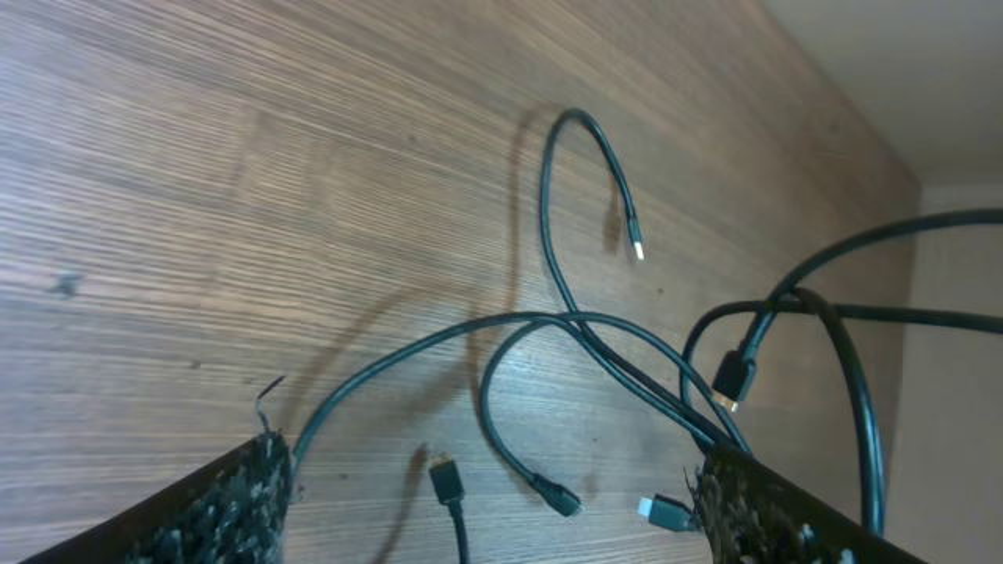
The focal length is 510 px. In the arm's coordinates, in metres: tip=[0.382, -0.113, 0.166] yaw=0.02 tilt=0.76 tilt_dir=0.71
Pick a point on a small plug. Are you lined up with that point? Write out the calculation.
Small plug: at (561, 500)
Going straight down, the gripper lands at: (277, 351)
Gap right in the picture ~ 0.181 m
Gap up in the picture ~ -0.115 m
Picture right, in the arm's axes = (cos(yaw), sin(yaw)) = (cos(0.02), sin(0.02)) = (1.000, 0.020)
Picture up, in the arm's axes = (-sin(yaw), cos(yaw)) = (-0.020, 1.000)
Move = gap right * picture right + gap up * picture up = 0.181 * (1.000, 0.020) + (-0.115) * (-0.020, 1.000) = (0.183, -0.111) m
Target = tip + move = (0.382, -0.113) + (0.183, -0.111) = (0.565, -0.224) m
Length of the move = sqrt(0.183**2 + (-0.111)**2) = 0.214 m
Lined up (within 0.02 m)? 0.214 >= 0.02, so no
